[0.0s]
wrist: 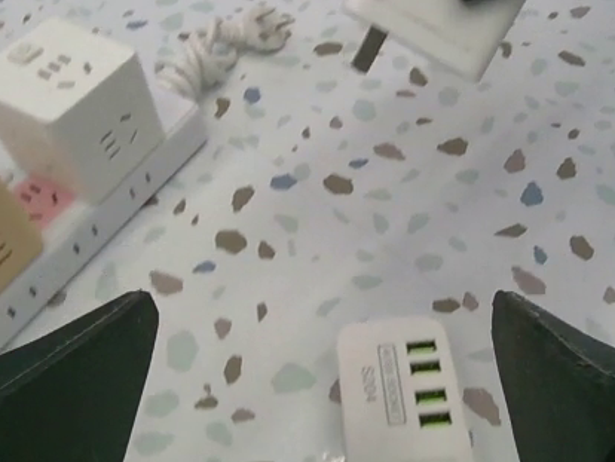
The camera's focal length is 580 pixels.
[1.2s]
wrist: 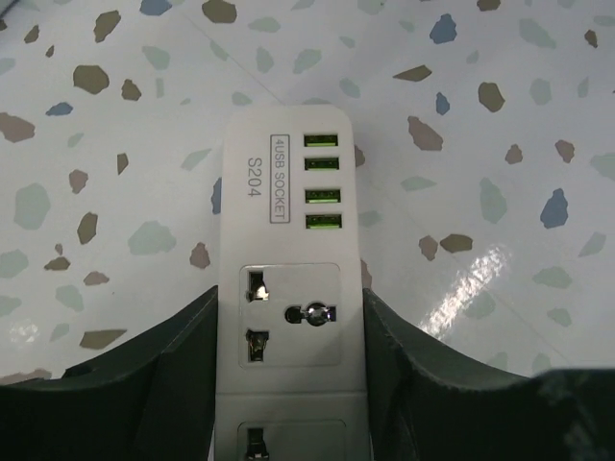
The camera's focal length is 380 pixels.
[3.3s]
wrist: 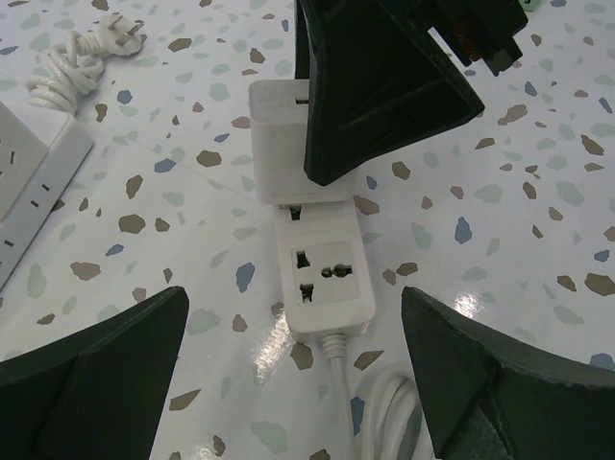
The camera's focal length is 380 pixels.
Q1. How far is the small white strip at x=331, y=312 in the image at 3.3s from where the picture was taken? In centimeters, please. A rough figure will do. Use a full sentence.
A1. The scene depth at the small white strip at x=331, y=312 in the image at 3.3s is 20 cm.

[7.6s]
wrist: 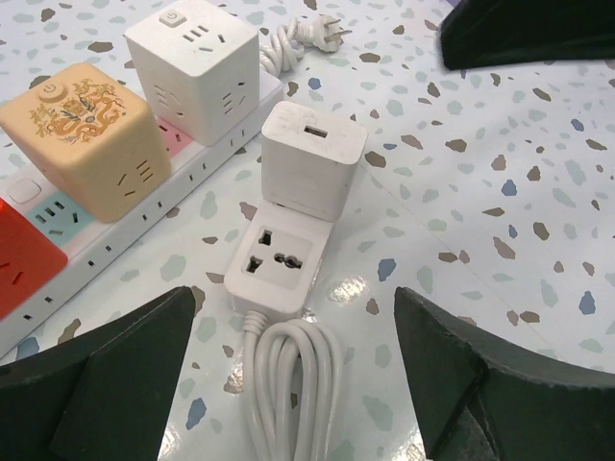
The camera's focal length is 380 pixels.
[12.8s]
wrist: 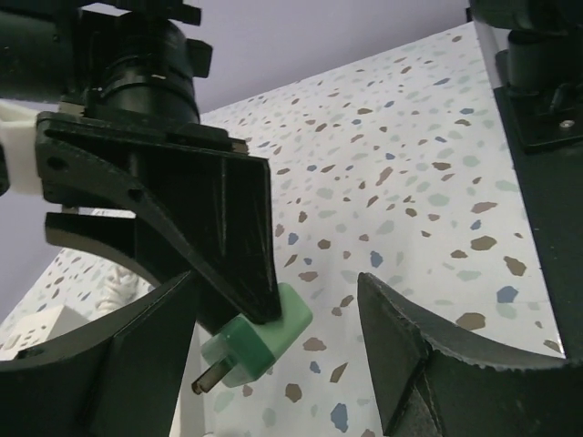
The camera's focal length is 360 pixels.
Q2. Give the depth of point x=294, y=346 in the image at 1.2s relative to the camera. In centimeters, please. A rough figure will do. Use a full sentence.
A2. The depth of point x=294, y=346 in the image at 1.2s is 12 cm.

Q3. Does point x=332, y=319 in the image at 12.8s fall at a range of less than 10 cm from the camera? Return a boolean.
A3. false

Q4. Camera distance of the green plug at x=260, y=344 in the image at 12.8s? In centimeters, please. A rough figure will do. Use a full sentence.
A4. From the lens, the green plug at x=260, y=344 in the image at 12.8s is about 16 cm away.

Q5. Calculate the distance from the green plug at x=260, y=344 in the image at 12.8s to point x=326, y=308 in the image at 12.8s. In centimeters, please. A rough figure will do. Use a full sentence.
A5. A straight line from the green plug at x=260, y=344 in the image at 12.8s to point x=326, y=308 in the image at 12.8s would be 16 cm long.

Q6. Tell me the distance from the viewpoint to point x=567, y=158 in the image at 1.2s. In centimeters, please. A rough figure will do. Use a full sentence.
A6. Point x=567, y=158 in the image at 1.2s is at a depth of 17 cm.

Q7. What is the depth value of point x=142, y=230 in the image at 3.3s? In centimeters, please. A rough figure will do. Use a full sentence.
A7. Relative to the camera, point x=142, y=230 in the image at 3.3s sits at a depth of 25 cm.

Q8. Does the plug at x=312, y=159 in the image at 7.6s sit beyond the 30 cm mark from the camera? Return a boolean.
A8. false

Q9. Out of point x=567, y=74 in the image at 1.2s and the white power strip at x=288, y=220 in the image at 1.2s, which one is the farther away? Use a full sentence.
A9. When point x=567, y=74 in the image at 1.2s and the white power strip at x=288, y=220 in the image at 1.2s are compared by camera distance, the farther is point x=567, y=74 in the image at 1.2s.

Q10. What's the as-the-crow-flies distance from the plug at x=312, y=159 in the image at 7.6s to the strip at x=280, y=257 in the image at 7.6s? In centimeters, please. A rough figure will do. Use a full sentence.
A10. Between the plug at x=312, y=159 in the image at 7.6s and the strip at x=280, y=257 in the image at 7.6s, the distance is 7 cm.

